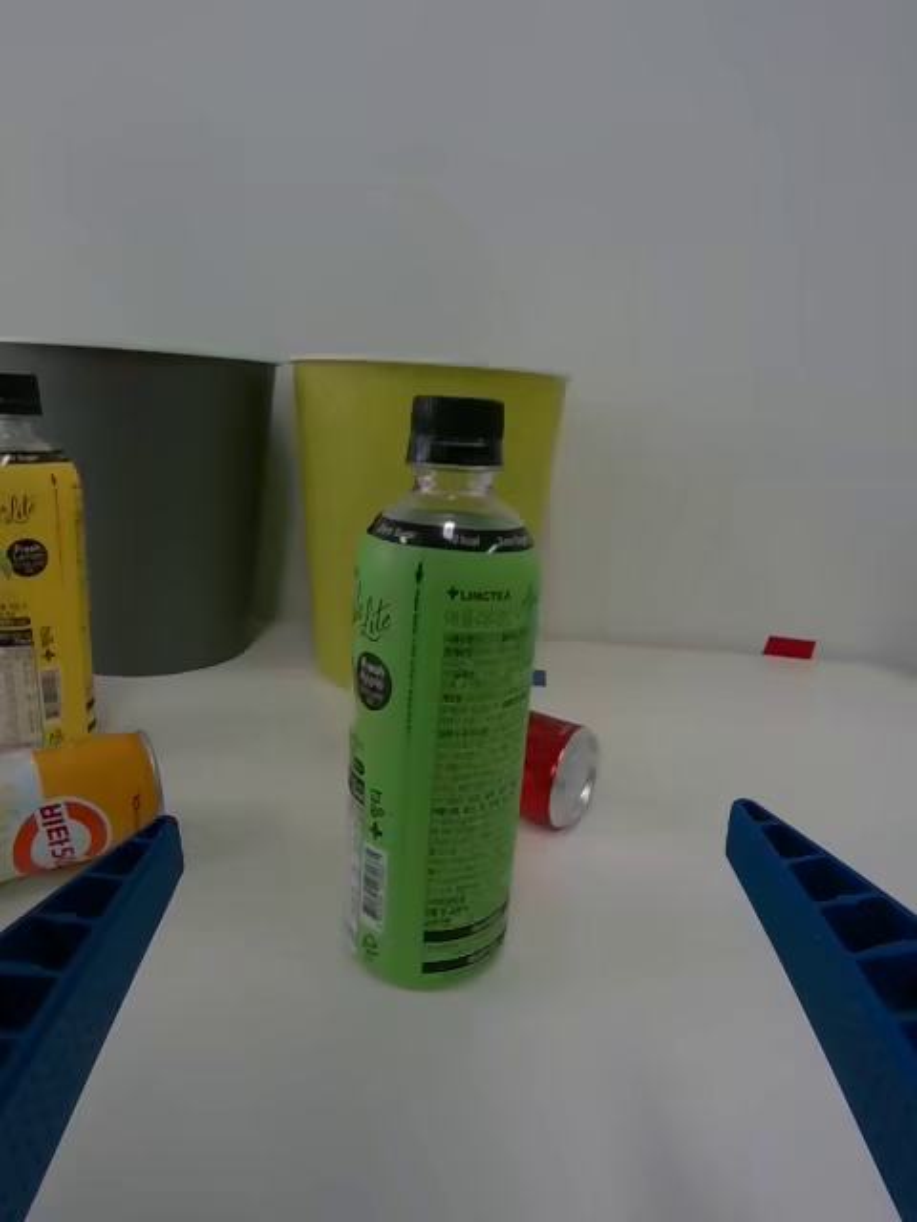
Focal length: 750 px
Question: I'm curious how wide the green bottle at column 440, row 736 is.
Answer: Roughly 0.059 meters.

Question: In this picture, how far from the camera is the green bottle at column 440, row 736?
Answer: Roughly 0.238 meters.

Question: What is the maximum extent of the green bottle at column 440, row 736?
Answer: Roughly 0.205 meters.

